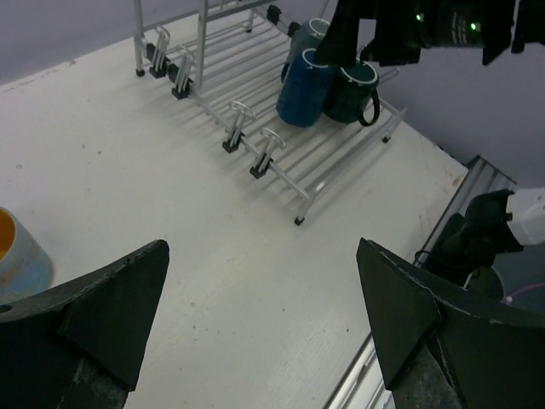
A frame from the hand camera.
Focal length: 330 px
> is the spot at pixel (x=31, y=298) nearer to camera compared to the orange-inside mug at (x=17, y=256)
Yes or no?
Yes
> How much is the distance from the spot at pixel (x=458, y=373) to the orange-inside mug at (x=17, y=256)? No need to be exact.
40 cm
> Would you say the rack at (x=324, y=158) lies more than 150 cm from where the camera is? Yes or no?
No
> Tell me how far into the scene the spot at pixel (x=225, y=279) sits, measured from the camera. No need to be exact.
47 cm
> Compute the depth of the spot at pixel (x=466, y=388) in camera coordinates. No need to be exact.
7 cm
